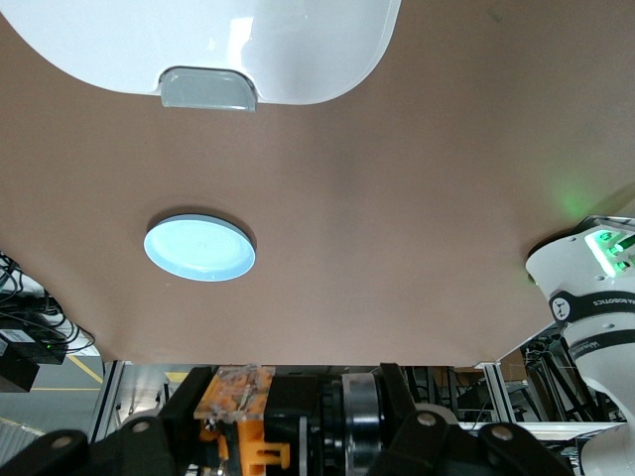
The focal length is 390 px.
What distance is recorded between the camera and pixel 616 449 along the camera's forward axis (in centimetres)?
59.1

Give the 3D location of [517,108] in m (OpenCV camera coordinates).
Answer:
(0.238, -0.158, 0.459)

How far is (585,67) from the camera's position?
41.8cm

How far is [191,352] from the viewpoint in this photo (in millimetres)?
1095

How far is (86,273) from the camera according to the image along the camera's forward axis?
742mm

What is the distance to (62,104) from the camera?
1.455ft

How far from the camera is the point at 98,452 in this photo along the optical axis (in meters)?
0.105

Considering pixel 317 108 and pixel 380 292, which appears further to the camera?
pixel 380 292

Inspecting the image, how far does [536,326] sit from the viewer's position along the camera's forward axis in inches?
39.02

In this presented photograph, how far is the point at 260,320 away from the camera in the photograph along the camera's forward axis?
92.8cm

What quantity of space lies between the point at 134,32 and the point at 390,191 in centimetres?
40.7

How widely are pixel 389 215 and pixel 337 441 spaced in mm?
514

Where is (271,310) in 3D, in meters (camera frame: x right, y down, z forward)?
(-0.111, 0.164, 0.884)

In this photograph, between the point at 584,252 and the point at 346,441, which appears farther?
the point at 584,252

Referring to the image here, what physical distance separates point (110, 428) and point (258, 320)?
542mm

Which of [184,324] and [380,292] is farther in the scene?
[184,324]

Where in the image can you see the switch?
[623,265]

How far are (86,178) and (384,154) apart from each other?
0.418 meters
